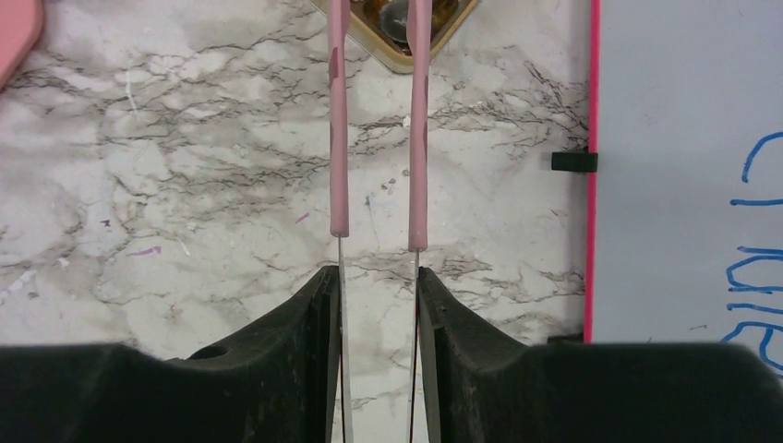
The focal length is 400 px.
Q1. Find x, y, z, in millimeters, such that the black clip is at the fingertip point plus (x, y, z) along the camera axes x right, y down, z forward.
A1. (128, -62, 126)

